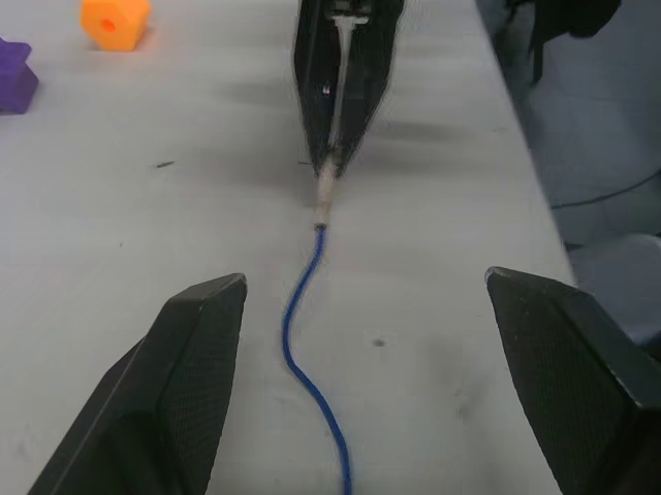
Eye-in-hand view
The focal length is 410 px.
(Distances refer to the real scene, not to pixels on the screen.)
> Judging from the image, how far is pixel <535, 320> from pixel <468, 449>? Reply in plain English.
roughly 5.0 cm
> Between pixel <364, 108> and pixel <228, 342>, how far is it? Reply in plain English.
roughly 9.6 cm
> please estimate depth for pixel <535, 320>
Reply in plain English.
7.8 cm.
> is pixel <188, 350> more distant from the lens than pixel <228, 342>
No.
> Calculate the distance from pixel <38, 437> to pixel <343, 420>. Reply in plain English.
Estimated: 8.6 cm.
